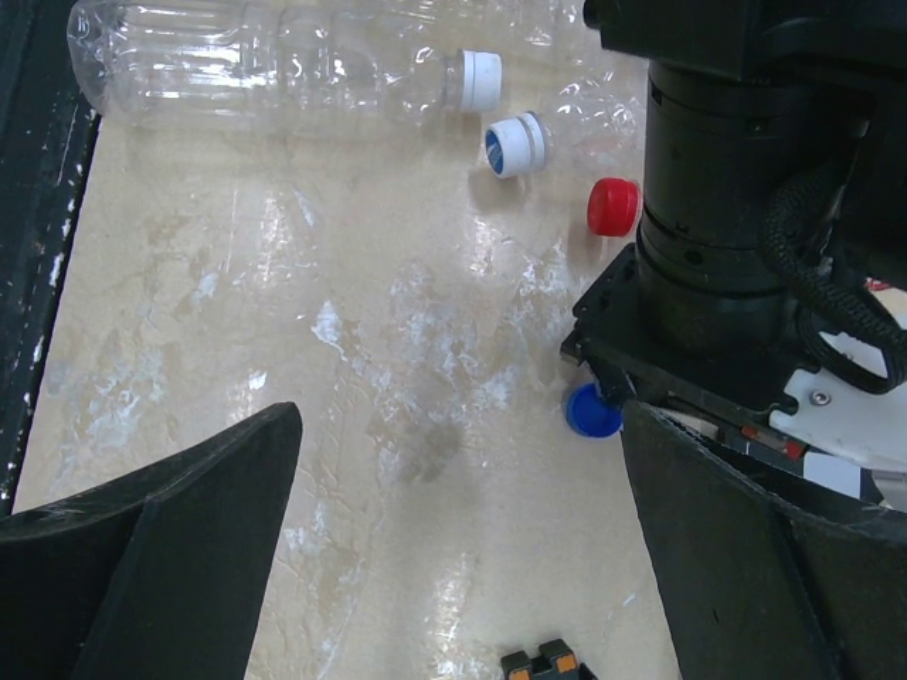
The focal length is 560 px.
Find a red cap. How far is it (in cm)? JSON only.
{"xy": [615, 199], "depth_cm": 29.7}
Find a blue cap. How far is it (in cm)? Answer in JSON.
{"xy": [590, 417], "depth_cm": 31.2}
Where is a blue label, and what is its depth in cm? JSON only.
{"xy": [492, 148], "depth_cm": 30.8}
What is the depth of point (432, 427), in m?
0.309
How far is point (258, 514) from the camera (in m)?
0.121
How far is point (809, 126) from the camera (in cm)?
13.0
